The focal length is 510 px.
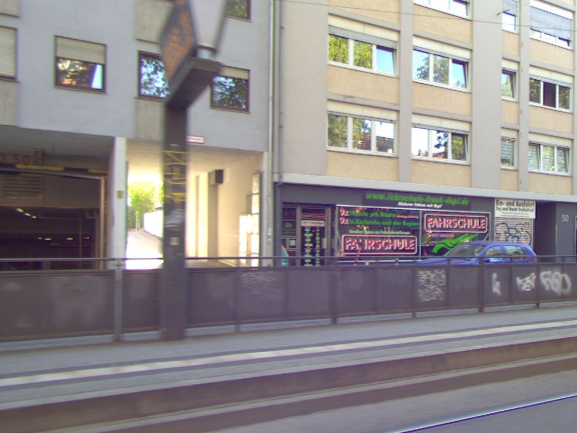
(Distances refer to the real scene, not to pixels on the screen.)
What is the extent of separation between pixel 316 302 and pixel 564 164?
63.3ft

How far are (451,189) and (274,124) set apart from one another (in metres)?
7.34

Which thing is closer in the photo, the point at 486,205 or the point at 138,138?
the point at 138,138

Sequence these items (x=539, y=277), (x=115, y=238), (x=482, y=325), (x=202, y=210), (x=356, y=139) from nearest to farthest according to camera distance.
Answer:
(x=482, y=325) → (x=539, y=277) → (x=115, y=238) → (x=356, y=139) → (x=202, y=210)

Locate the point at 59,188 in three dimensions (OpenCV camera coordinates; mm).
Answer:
(-10311, -1209, 25498)

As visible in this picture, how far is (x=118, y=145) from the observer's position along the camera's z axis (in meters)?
15.1

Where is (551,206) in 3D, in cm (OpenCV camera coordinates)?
(1192, -49, 2159)

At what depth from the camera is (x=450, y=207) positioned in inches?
762

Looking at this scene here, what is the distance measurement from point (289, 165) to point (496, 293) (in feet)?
30.7

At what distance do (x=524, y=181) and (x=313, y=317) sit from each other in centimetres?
1653

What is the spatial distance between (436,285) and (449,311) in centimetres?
46

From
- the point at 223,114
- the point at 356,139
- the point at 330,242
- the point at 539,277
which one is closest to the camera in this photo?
the point at 539,277

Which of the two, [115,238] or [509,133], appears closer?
[115,238]

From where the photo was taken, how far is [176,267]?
642cm

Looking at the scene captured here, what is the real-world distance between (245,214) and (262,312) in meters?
10.7

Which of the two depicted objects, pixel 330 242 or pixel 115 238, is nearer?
pixel 115 238

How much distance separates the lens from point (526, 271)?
28.9 feet

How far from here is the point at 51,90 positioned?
1461 centimetres

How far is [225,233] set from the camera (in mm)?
20559

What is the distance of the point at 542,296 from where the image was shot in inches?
355

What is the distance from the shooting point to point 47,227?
37.4 meters

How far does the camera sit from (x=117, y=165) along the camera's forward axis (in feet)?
49.6

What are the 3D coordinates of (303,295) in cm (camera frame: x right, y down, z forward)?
(22, 107, 723)
